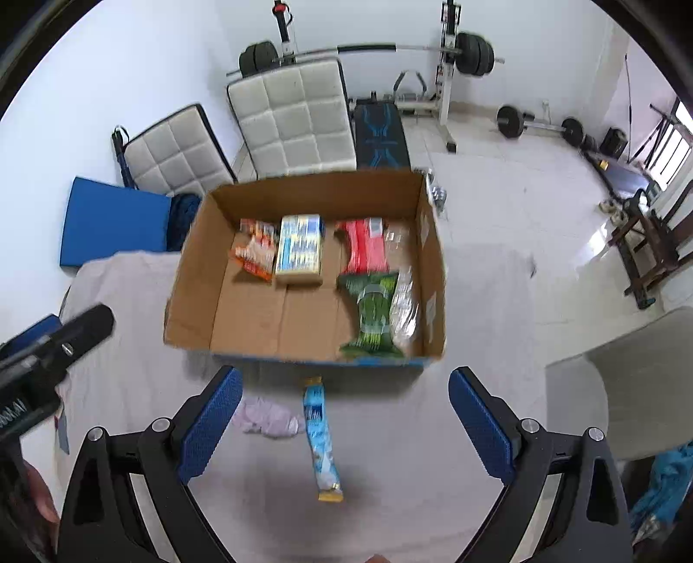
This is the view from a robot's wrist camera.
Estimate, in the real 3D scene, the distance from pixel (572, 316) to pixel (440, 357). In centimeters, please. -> Somewhere around 124.3 centimeters.
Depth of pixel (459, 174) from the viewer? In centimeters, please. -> Roughly 134.4 centimeters.
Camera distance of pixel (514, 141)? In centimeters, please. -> Estimated at 146.5 centimeters.
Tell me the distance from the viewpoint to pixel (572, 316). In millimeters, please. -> Around 949 millimeters.
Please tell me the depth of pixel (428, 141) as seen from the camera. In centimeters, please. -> It's roughly 148.8 centimeters from the lens.
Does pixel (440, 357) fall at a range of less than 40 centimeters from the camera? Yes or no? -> yes
